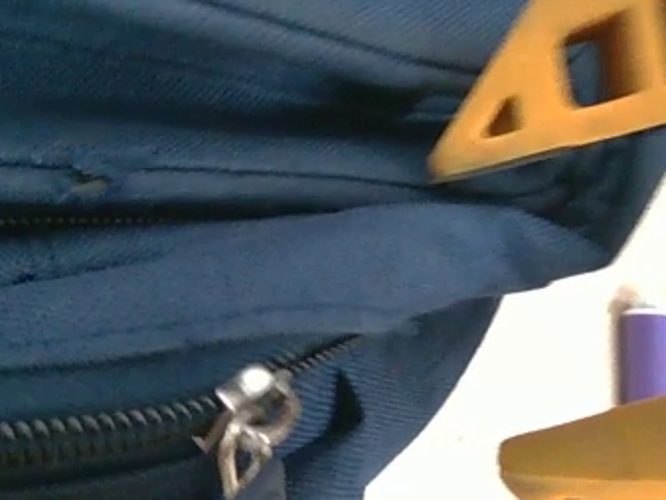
In this picture, how far from the camera is point (x=190, y=56) in inches? 3.7 in
How far from the camera would you say point (x=560, y=261) is in inches? 5.1 in
What's the distance from my viewpoint to point (x=338, y=161) in inches? 4.4 in
distance from camera to point (x=396, y=147) in inches? 4.7 in
Distance of point (x=307, y=435) from the lens in inches? 4.3 in
What is the distance between the camera and point (x=168, y=50) in inches? 3.6 in
What's the z-distance of point (x=597, y=396) from the camera in inches? 9.1 in
What's the straight distance from point (x=338, y=161) over to point (x=597, y=396) in inches? 6.0 in
